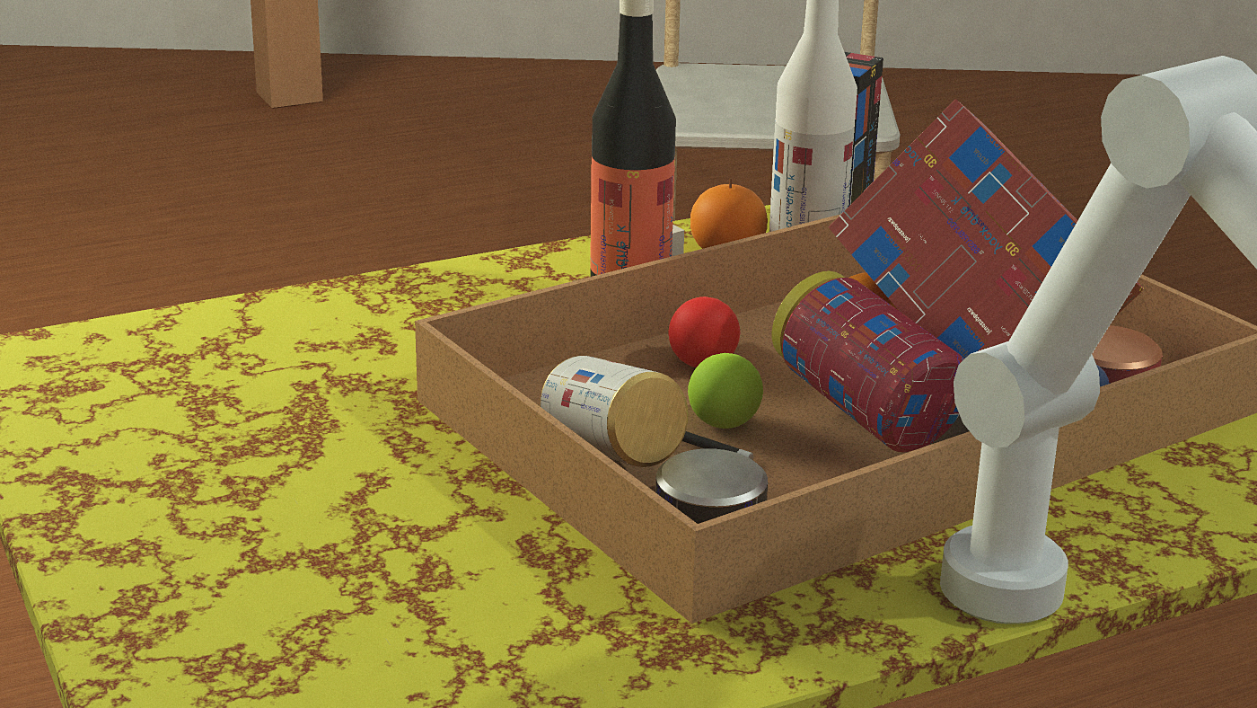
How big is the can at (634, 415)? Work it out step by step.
True size ≈ 12.3 cm
Edge pixels: (543, 387), (685, 431)
Size in the image = √((685 - 543)² + (431 - 387)²) = 149 px
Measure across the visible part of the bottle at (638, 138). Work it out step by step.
True size ≈ 7.4 cm
Edge pixels: (591, 137), (674, 139)
Size in the image = √((674 - 591)² + (139 - 137)²) = 83 px
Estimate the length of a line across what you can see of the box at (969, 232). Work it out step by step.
True size ≈ 14.9 cm
Edge pixels: (896, 306), (1030, 172)
Size in the image = √((1030 - 896)² + (306 - 172)²) = 190 px
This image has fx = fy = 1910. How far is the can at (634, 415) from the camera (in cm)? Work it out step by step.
Distance = focal length · true size / size in the image = 1910 · 12.3 / 149 = 157.7 cm
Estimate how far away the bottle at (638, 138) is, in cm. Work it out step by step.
Distance = focal length · true size / size in the image = 1910 · 7.4 / 83 = 170.3 cm
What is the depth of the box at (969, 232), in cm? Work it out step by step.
Distance = focal length · true size / size in the image = 1910 · 14.9 / 190 = 149.8 cm
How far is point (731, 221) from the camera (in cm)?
187.5
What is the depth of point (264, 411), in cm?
160.9
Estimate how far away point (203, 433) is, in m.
1.573
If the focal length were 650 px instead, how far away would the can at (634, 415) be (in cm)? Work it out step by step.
Distance = focal length · true size / size in the image = 650 · 12.3 / 149 = 53.7 cm
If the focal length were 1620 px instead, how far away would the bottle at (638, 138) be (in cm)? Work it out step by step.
Distance = focal length · true size / size in the image = 1620 · 7.4 / 83 = 144.4 cm
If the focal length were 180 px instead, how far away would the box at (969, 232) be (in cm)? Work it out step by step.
Distance = focal length · true size / size in the image = 180 · 14.9 / 190 = 14.1 cm
